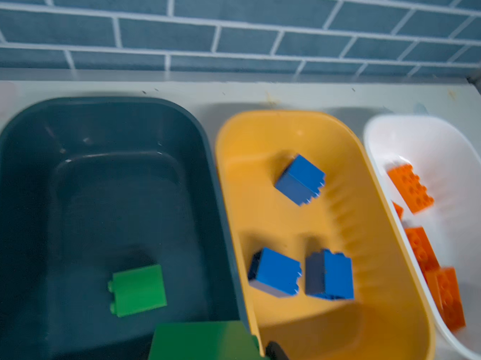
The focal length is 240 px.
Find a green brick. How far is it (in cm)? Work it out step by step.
Pixel: (137, 286)
Endpoints: (114, 295), (163, 285)
Span in the image = √((163 - 114)² + (295 - 285)²) = 50 px
True span ≈ 3.9 cm
Depth = focal length · true span / span in the image = 240 · 3.9 / 50 = 18.7 cm
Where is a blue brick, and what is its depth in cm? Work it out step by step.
Pixel: (301, 180)
Endpoints: (285, 169), (319, 195)
Span in the image = √((319 - 285)² + (195 - 169)²) = 43 px
True span ≈ 4.5 cm
Depth = focal length · true span / span in the image = 240 · 4.5 / 43 = 25.1 cm
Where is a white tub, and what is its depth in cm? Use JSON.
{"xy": [479, 243], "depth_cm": 27.9}
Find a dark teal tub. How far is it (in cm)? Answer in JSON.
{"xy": [106, 201], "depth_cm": 24.3}
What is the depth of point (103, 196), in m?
0.24
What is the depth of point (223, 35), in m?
0.32
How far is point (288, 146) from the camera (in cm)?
29.5
